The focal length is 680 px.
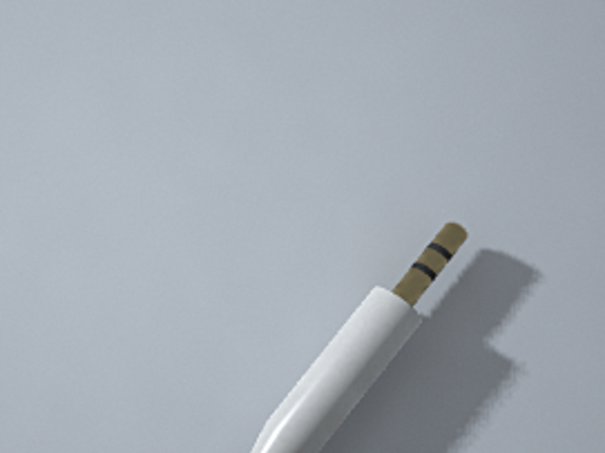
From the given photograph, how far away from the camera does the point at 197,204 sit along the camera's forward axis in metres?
0.10

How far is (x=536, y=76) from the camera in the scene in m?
0.11

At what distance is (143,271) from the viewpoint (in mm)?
101

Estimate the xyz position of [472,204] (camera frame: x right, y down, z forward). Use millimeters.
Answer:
(24, -3, 107)

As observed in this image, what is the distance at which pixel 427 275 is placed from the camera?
0.10 meters

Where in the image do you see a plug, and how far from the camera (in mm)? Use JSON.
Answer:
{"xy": [347, 369], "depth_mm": 91}

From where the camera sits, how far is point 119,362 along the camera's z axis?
9.7 centimetres

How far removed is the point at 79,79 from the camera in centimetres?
10.9

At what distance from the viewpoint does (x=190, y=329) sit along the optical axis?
9.9 centimetres

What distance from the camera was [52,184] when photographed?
0.341 feet
